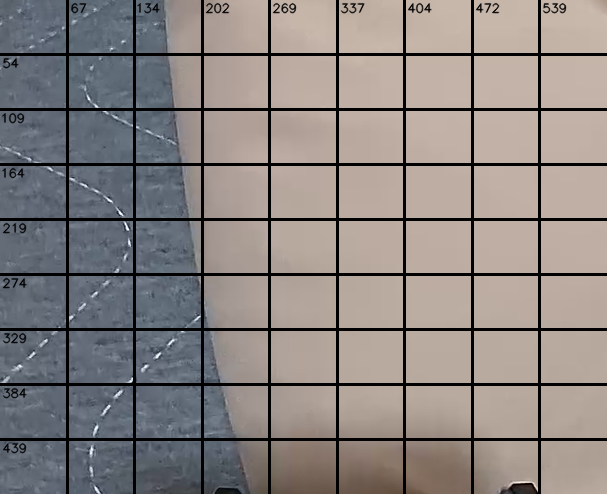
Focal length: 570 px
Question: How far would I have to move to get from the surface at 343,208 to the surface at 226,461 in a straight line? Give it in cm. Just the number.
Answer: 8.0

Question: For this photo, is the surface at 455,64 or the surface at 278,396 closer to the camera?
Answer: surface at 278,396

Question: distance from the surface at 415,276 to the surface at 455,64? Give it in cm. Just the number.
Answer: 7.5

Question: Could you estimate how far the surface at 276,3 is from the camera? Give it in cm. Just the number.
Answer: 16.9

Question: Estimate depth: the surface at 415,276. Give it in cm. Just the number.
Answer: 14.3

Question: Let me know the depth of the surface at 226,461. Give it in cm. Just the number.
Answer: 15.7

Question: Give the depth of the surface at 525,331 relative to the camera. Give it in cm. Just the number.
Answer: 14.3

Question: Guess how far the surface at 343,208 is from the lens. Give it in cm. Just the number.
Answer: 14.8

